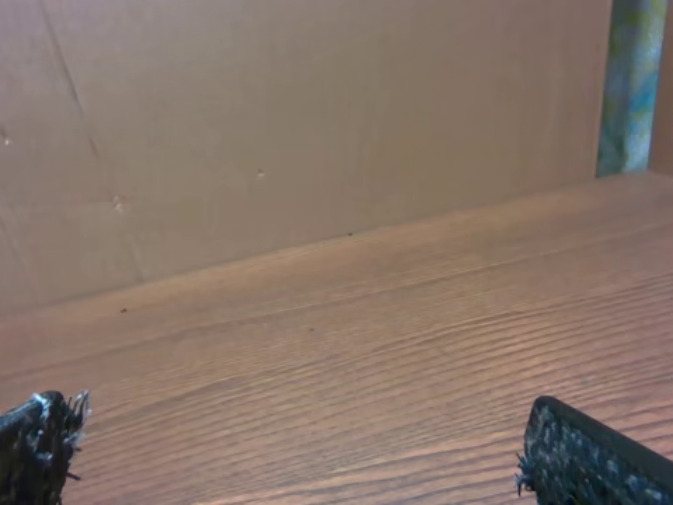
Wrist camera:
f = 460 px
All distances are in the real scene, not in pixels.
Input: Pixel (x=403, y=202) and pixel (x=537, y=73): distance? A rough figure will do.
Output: About 24cm apart.
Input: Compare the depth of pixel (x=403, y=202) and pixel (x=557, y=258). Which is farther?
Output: It would be pixel (x=403, y=202).
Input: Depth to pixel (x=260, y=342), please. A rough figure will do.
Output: 45cm from the camera.
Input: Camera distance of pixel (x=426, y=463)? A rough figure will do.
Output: It's 30cm away.
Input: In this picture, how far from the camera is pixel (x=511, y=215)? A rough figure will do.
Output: It's about 62cm away.
